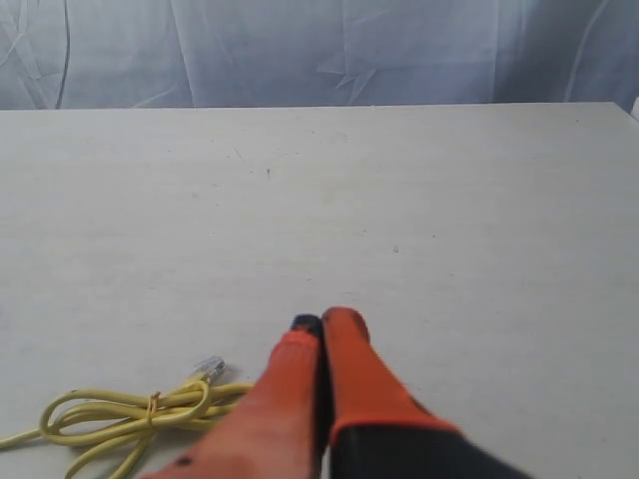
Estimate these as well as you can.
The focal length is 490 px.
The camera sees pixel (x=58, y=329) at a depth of 33.5 cm.
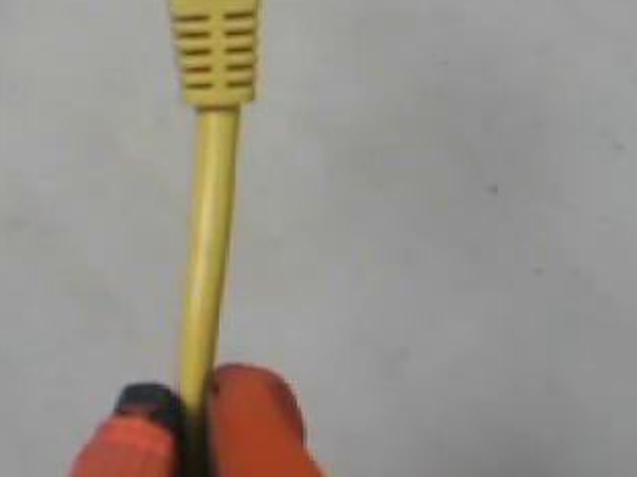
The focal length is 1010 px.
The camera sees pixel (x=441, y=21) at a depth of 18.7 cm.
